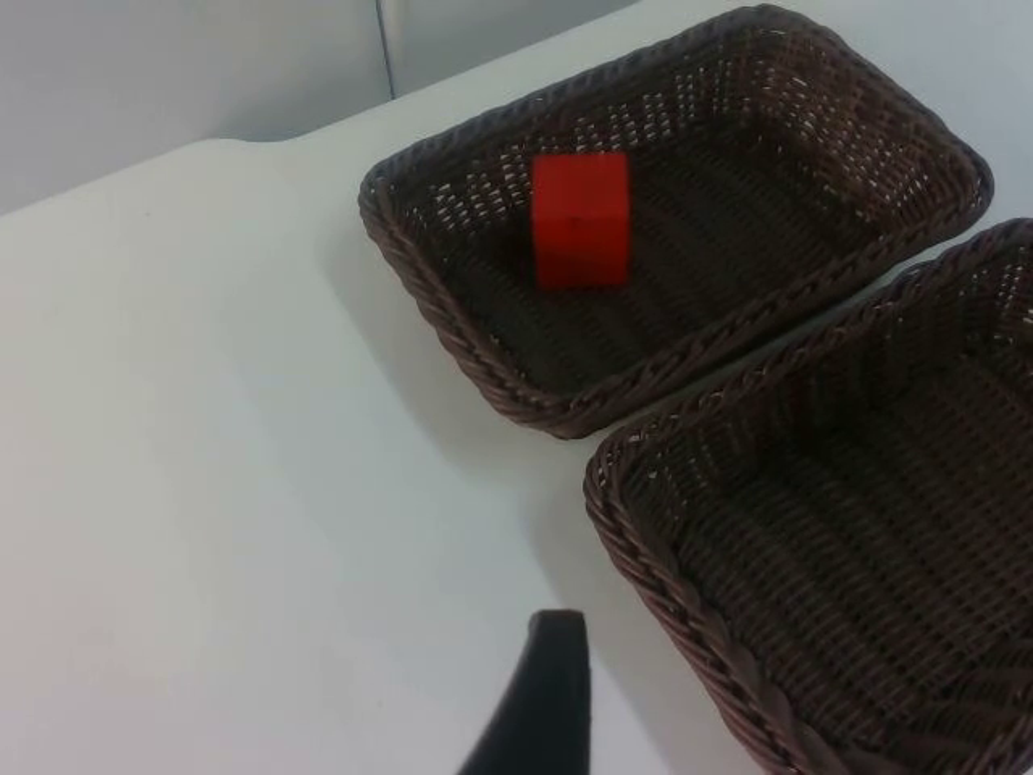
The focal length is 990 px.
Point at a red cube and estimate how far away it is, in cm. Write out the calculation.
Location: (581, 218)
Opposite edges: (578, 153), (584, 286)
Apparent span = sqrt((584 - 578)**2 + (286 - 153)**2) = 133 px
Actual span ~ 6.8 cm
Depth = focal length * actual span / apparent span = 990 * 6.8 / 133 = 50.6 cm
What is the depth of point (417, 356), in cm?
53.6
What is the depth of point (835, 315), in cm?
46.6
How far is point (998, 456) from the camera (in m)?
0.480
